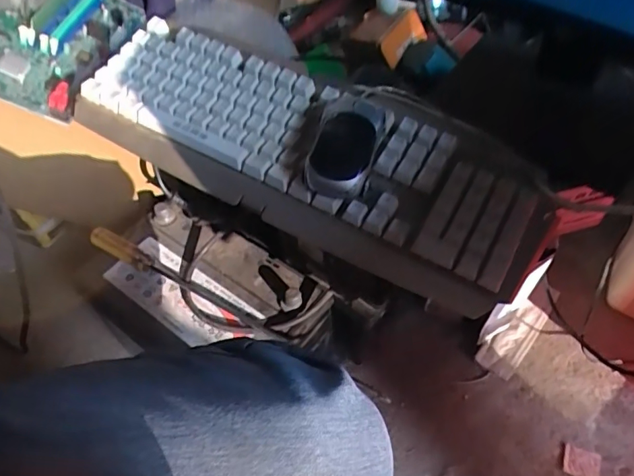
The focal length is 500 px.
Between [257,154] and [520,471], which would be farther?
[520,471]

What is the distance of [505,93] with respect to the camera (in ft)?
2.092

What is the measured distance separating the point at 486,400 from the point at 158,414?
1.817ft

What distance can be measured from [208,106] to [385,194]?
206 mm

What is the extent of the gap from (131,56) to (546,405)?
668 millimetres

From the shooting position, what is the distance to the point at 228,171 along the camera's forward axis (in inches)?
18.65

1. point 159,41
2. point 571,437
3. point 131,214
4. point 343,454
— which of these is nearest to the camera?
point 343,454

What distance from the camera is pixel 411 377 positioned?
70.2cm

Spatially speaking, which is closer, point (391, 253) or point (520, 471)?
point (391, 253)

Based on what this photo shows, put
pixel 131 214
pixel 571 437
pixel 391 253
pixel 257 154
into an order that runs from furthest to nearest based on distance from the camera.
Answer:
pixel 131 214 > pixel 571 437 > pixel 257 154 > pixel 391 253

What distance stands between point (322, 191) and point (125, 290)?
290mm

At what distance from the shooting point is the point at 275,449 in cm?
21.2

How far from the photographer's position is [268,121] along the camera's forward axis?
486 mm

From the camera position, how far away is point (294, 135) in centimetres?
46.5

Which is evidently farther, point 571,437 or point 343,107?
point 571,437

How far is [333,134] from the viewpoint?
1.421ft

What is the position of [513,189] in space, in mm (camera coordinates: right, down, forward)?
(167, -42, 426)

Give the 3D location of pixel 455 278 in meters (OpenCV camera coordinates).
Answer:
(0.109, 0.032, 0.397)

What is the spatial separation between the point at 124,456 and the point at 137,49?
1.555ft

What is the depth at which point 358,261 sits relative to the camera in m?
0.418

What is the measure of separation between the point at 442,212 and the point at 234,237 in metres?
0.279

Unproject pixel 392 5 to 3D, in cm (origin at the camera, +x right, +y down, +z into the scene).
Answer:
(13.0, -40.1, 86.3)

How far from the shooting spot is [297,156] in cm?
44.5
